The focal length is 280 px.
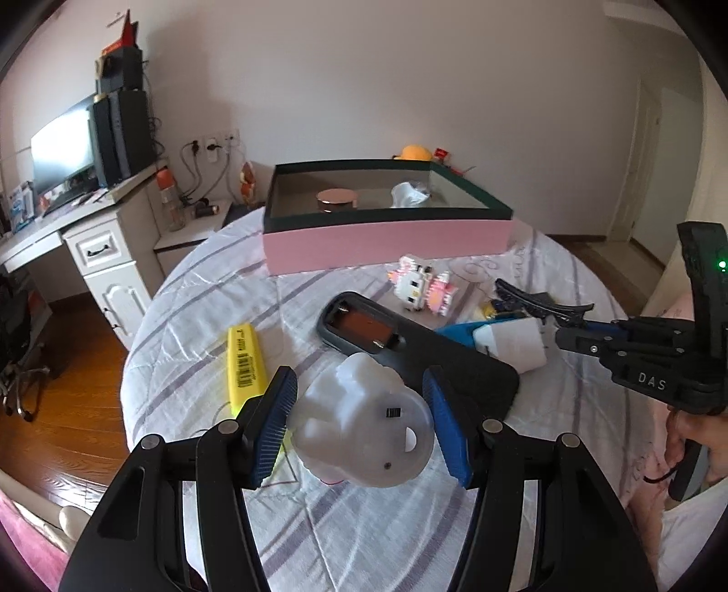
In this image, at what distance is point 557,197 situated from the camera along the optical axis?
66.48 inches

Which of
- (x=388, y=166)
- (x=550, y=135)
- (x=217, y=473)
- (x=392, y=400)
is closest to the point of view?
(x=217, y=473)

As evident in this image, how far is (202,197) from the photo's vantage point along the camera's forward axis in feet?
3.745

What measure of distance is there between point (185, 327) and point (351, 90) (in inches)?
50.55

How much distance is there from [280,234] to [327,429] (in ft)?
0.639

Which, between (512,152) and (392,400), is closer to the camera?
(392,400)

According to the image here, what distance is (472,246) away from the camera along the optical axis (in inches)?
11.70

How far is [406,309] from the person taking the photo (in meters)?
0.232

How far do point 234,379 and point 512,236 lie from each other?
382mm

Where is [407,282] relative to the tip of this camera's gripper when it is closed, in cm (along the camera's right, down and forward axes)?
(4.1, -4.8, 9.1)

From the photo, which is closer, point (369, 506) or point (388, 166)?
point (369, 506)

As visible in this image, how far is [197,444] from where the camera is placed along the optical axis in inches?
2.50

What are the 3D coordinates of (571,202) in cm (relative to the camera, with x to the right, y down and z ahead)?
(180.9, -82.0, 175.1)

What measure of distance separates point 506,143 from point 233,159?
1.538 meters

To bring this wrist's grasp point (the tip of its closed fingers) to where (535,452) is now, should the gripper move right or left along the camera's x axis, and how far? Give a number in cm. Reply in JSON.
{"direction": "right", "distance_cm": 5.4}

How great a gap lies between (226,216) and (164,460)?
1.223m

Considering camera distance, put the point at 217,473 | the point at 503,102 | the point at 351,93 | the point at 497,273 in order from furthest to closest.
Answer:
the point at 503,102 → the point at 351,93 → the point at 497,273 → the point at 217,473

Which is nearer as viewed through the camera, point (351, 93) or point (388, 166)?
point (388, 166)

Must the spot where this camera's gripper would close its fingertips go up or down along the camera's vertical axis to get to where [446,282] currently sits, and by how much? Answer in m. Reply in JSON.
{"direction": "up", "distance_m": 0.048}

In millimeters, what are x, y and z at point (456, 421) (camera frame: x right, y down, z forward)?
(31, 38, 78)

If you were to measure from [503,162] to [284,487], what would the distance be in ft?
6.162

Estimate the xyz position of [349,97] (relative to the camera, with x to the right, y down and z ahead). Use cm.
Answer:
(-3.3, -92.6, 104.7)

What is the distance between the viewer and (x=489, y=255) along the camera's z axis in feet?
1.011

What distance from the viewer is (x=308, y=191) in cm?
43.6

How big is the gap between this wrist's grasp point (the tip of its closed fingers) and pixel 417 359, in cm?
5.5

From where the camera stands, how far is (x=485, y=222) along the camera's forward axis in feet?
0.919

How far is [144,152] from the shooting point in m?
0.787
